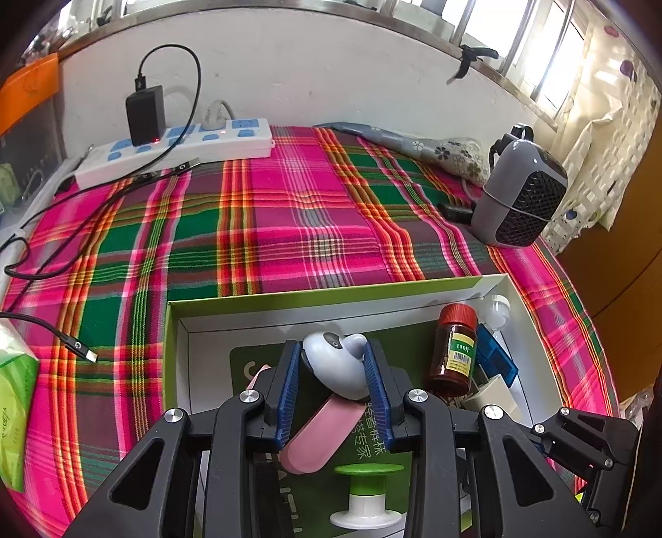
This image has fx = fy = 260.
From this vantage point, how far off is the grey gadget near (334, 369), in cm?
11 centimetres.

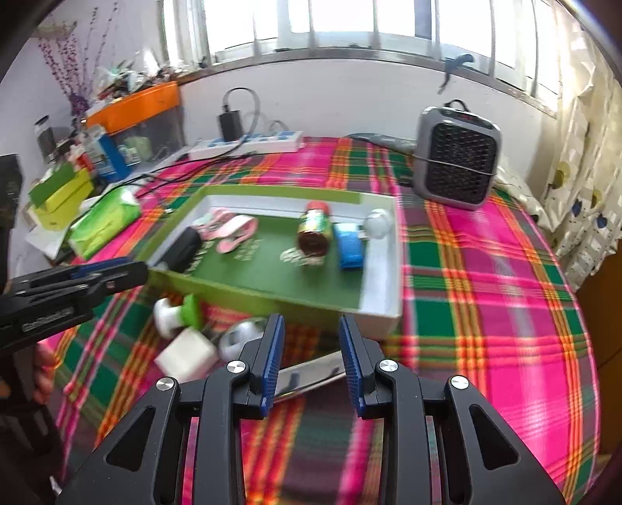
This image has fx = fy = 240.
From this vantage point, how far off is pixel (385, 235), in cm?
24 centimetres.

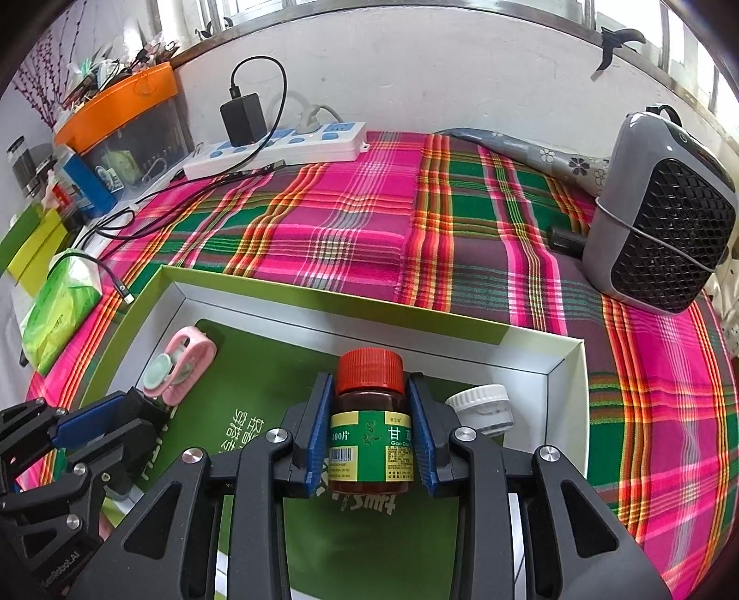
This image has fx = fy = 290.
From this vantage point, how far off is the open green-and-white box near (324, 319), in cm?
14 centimetres.

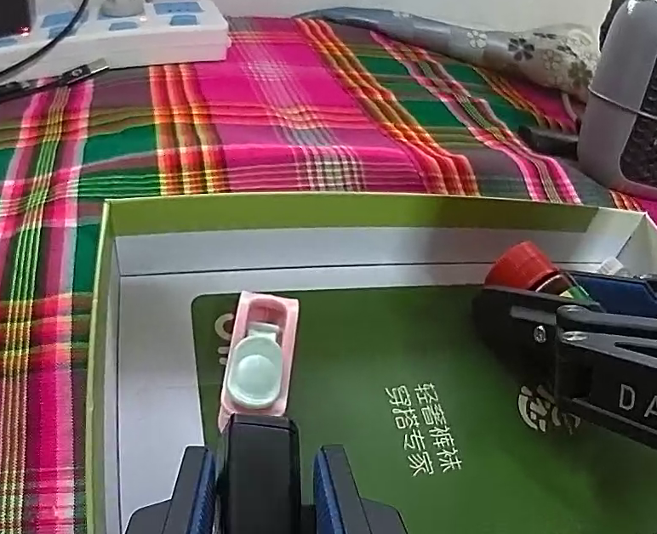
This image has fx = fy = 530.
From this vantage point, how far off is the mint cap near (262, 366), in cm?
14 centimetres.

